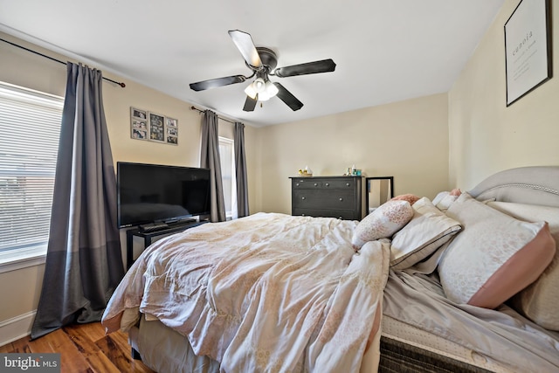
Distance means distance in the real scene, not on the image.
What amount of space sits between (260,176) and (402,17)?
132 inches

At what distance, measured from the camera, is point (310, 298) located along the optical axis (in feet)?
2.46

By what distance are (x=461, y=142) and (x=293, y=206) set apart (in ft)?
7.54

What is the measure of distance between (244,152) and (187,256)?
9.53 feet

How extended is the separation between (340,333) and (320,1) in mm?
1867

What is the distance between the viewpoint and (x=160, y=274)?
3.75 ft

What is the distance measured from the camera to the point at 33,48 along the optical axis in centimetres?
173

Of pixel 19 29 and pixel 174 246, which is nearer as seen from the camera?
pixel 174 246

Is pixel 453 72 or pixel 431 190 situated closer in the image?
pixel 453 72

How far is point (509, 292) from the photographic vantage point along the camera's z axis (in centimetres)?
64

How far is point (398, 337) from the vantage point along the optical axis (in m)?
0.63

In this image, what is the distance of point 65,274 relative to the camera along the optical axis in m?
1.76

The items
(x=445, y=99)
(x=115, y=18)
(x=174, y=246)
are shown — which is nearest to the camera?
(x=174, y=246)

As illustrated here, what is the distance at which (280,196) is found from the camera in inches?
162

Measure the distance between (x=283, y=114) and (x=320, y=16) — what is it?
6.83 feet

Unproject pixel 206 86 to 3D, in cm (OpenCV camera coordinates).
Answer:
(-72, -98, 195)

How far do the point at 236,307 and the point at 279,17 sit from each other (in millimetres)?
1887

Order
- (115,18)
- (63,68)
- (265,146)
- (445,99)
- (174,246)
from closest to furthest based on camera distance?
(174,246) → (115,18) → (63,68) → (445,99) → (265,146)

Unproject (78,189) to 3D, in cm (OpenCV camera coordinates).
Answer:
(-182, 3, 179)

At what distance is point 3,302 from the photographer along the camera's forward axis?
1.57 meters

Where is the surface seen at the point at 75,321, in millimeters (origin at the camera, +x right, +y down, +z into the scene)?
(-1808, 1192, 1762)

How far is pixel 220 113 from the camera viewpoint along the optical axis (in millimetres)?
3441
